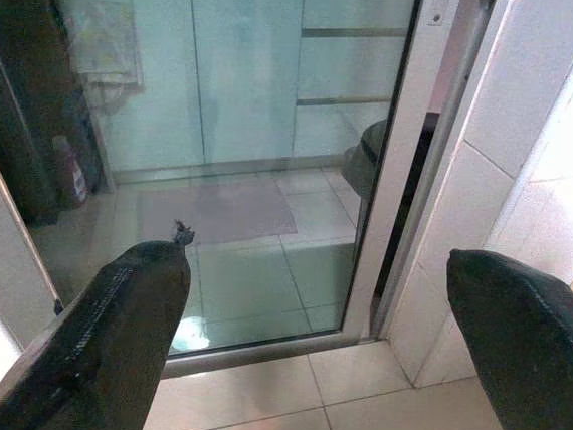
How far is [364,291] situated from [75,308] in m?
0.982

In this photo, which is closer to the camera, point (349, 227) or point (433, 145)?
point (433, 145)

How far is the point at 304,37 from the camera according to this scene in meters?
0.669

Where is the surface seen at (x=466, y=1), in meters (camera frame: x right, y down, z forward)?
(0.261, -0.310, 0.595)

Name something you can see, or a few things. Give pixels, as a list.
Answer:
- small bottle [72, 170]

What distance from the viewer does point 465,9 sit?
1.975 feet

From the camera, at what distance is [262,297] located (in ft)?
3.062

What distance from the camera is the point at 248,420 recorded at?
89.7 cm

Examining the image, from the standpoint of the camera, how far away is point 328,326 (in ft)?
3.361

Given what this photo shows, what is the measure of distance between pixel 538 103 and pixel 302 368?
73.9cm

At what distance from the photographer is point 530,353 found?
0.071 metres

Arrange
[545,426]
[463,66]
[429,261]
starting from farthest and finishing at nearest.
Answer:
1. [429,261]
2. [463,66]
3. [545,426]

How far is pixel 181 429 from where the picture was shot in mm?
897

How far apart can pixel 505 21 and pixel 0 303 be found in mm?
820

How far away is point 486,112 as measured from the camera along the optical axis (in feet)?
2.213

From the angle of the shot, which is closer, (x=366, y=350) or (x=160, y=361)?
(x=160, y=361)

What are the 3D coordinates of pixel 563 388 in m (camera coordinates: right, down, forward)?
(0.043, 0.027, 0.063)

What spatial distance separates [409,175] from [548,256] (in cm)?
29.7
